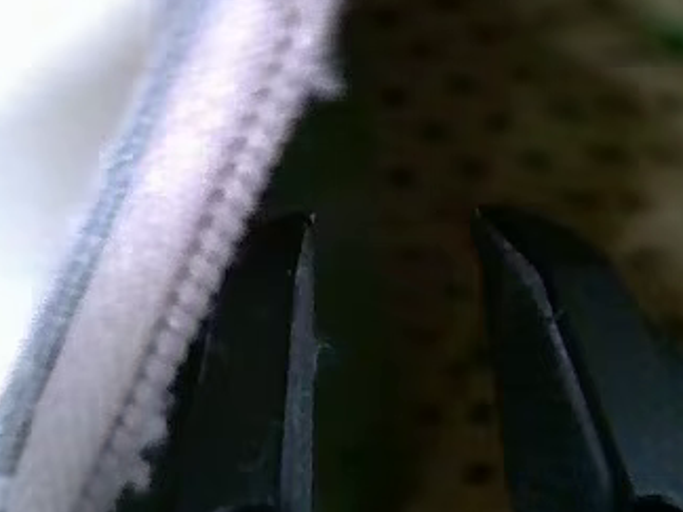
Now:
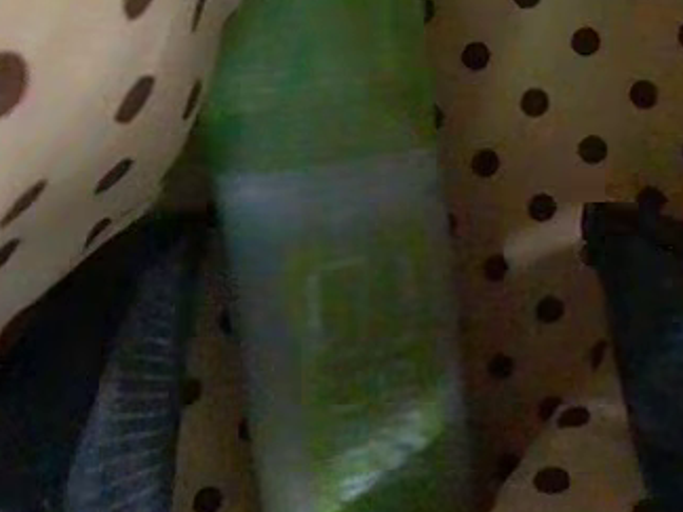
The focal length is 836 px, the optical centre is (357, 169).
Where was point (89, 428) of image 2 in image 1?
on the gripper
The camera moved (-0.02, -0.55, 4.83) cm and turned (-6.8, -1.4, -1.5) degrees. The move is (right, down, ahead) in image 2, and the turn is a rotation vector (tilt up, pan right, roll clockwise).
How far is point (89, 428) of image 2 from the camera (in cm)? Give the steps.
Same point in image 1: it moves with the camera, so can't triangulate
Depth by eye: about 6.5 cm
